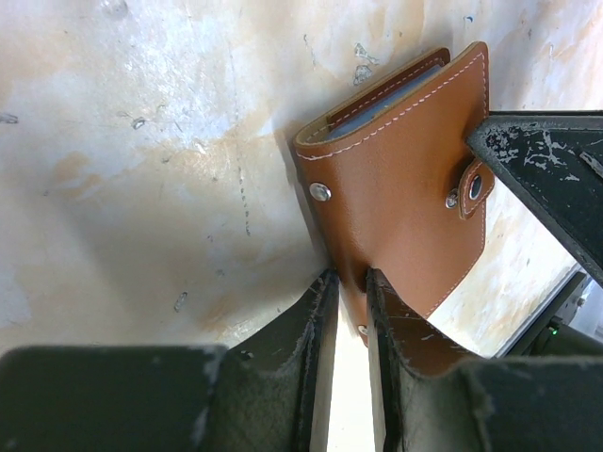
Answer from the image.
left/right distance from the fingertips to the brown leather card holder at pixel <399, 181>
Answer:
0.7 in right
What is the remaining forward travel for the fingers to reach the brown leather card holder?
Answer:
roughly 0.6 in
How far do the fingertips need to slide left or right to match up with the metal stud at pixel <320, 193>?
Answer:
0.3 in left
